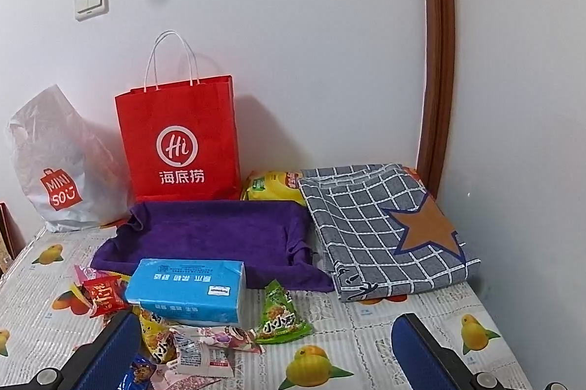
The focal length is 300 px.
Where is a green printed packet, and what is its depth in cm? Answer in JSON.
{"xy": [280, 322], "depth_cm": 35.8}
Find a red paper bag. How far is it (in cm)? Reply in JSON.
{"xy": [179, 137], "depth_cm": 54.1}
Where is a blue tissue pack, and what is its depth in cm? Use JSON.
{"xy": [187, 291], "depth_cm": 36.2}
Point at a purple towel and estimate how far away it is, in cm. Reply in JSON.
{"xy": [260, 234], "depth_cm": 56.0}
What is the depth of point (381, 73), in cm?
59.6
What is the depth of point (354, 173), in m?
0.631
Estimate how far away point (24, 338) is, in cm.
33.7
